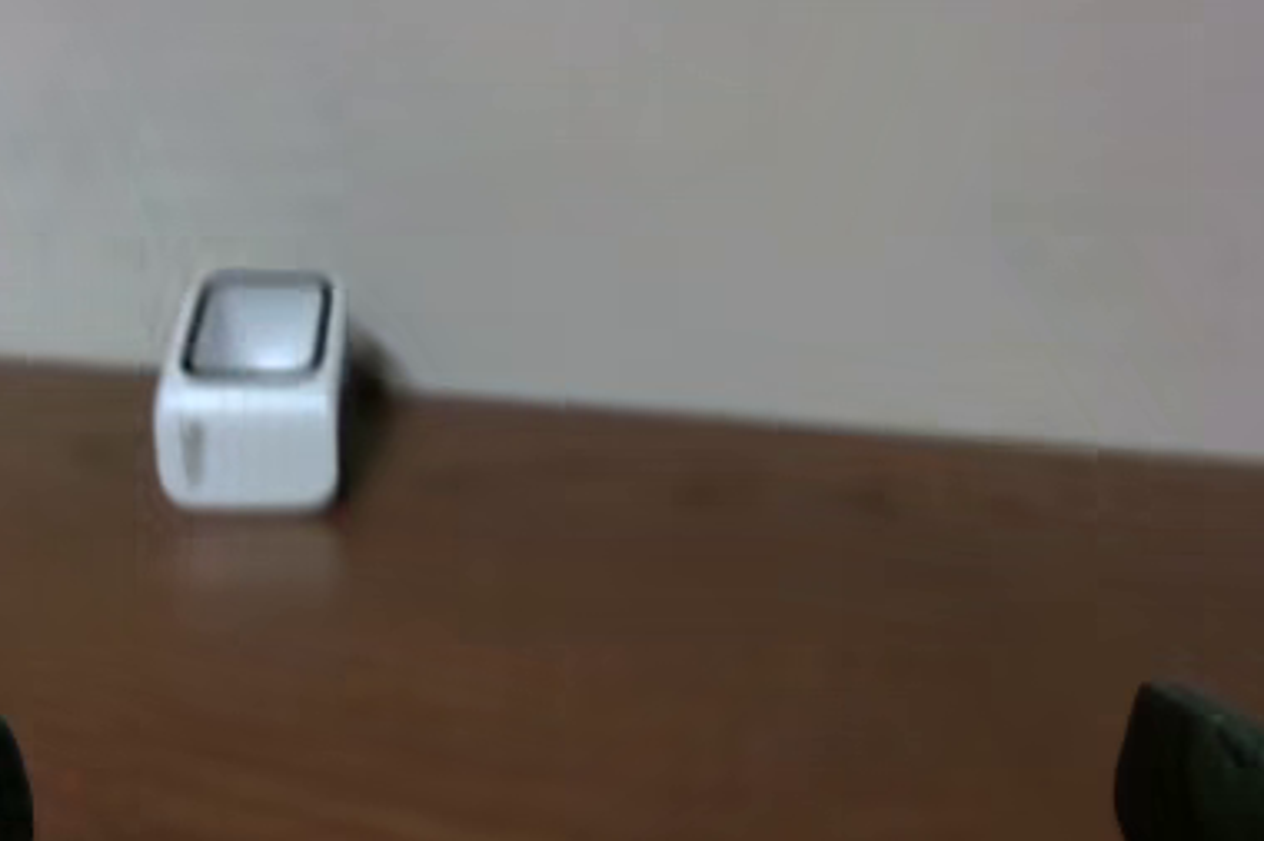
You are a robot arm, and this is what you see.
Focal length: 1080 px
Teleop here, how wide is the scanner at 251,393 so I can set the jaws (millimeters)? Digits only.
90
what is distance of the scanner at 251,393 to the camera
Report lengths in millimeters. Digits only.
523
